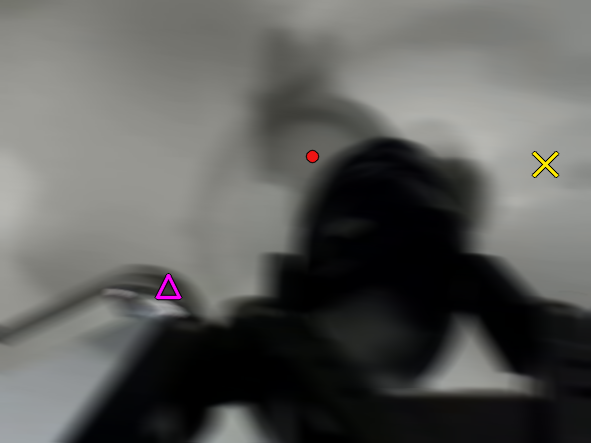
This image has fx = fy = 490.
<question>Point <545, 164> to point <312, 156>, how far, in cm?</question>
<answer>8.9 centimetres</answer>
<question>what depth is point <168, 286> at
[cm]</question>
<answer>20.0 centimetres</answer>
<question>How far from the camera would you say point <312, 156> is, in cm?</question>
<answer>18.8 centimetres</answer>
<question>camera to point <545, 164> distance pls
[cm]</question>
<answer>18.9 centimetres</answer>
